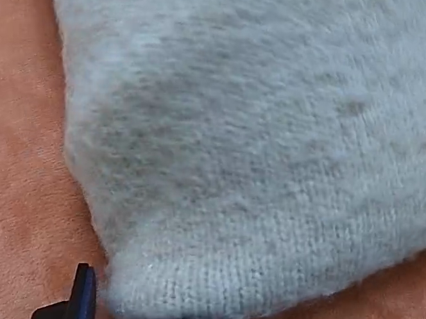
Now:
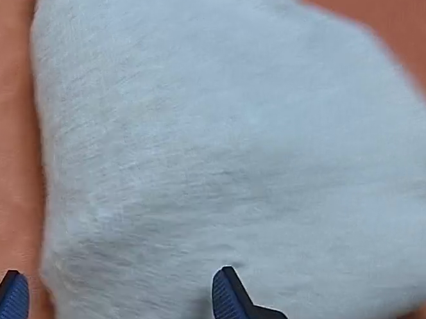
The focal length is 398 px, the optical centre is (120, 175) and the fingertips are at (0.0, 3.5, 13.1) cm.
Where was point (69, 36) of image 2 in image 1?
out of view
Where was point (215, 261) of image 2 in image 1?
[323, 99]
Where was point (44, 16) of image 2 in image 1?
out of view
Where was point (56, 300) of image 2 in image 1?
[91, 195]
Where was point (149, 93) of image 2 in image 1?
out of view
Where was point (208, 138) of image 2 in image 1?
out of view
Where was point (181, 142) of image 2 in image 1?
out of view
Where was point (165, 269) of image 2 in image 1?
[250, 116]
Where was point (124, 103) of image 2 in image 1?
out of view
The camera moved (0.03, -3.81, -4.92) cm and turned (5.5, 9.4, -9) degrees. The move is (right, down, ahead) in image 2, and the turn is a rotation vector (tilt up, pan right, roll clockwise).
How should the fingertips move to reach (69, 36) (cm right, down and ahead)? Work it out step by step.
In image 1: out of view, so can't triangulate
Depth by eye ≈ 18.7 cm
Right of the camera ≈ -2.5 cm
Down from the camera ≈ -6.9 cm
Offset = (right, down, depth) − fingertips = (-2.5, -6.9, 18.7) − (0.0, 3.5, 13.1) = (-2.5, -10.4, 5.6) cm
Would closing now pinch that exact spot? no
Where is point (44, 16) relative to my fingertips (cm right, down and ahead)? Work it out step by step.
In image 1: out of view, so can't triangulate
Depth by eye ≈ 20.3 cm
Right of the camera ≈ -4.2 cm
Down from the camera ≈ -8.7 cm
Offset = (right, down, depth) − fingertips = (-4.2, -8.7, 20.3) − (0.0, 3.5, 13.1) = (-4.2, -12.2, 7.2) cm
Would closing now pinch that exact spot? no
